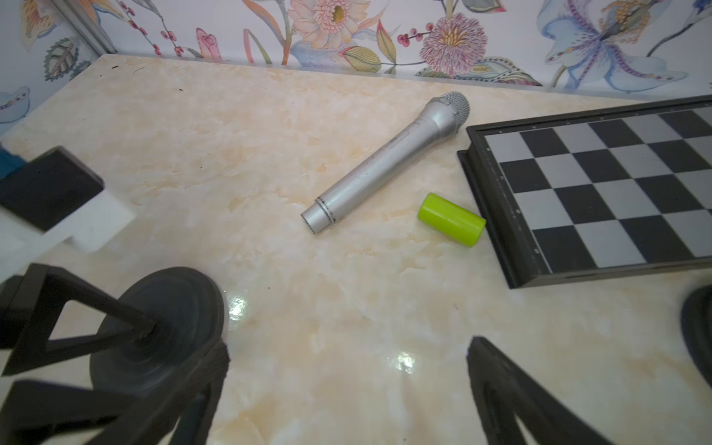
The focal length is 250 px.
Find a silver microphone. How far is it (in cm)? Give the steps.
Pixel: (441, 119)
Endpoints: (311, 229), (465, 97)
Size in the image = sqrt((465 - 311)^2 + (229 - 97)^2) = 203 px
True size ≈ 23.3 cm
Distance from the camera = focal length * true size / size in the image = 250 * 23.3 / 203 = 28.7 cm
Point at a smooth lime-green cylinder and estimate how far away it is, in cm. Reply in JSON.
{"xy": [446, 217], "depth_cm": 25.1}
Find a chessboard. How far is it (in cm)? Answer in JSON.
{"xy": [592, 186], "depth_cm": 24.3}
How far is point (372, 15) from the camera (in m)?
0.371
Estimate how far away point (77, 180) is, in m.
0.114
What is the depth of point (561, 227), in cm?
22.5
